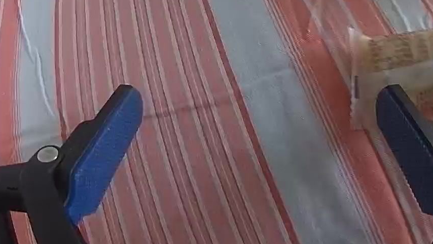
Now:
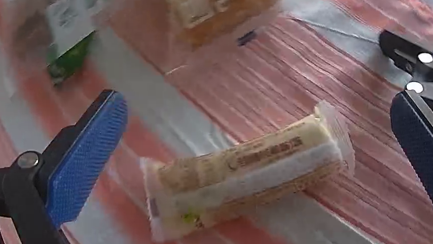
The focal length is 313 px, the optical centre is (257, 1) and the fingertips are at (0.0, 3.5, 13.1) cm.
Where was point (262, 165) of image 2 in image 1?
out of view
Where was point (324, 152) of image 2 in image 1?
out of view
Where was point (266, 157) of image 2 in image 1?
out of view
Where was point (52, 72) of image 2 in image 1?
out of view
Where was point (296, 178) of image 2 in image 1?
out of view
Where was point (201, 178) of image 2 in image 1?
[414, 53]
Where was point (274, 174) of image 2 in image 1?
out of view
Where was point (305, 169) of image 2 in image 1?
out of view
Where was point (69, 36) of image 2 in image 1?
out of view
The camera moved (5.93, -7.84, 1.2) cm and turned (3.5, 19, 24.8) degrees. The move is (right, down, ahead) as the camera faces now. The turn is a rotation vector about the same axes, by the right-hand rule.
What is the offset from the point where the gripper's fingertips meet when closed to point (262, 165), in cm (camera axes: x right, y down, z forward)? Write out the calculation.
In image 1: out of view, so can't triangulate
Depth by eye ≈ 13.0 cm
Right of the camera ≈ 0.3 cm
Down from the camera ≈ 7.5 cm
From the fingertips = (right, down, depth) - fingertips = (0.3, 7.5, 13.0) - (0.0, 3.5, 13.1) = (0.3, 4.0, -0.1) cm
Is that point where the fingertips would close? no
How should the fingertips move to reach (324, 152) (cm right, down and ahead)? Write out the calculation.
In image 1: out of view, so can't triangulate
Depth by eye ≈ 13.1 cm
Right of the camera ≈ 3.1 cm
Down from the camera ≈ 7.0 cm
From the fingertips = (right, down, depth) - fingertips = (3.1, 7.0, 13.1) - (0.0, 3.5, 13.1) = (3.1, 3.5, 0.0) cm
Is that point where the fingertips would close? no
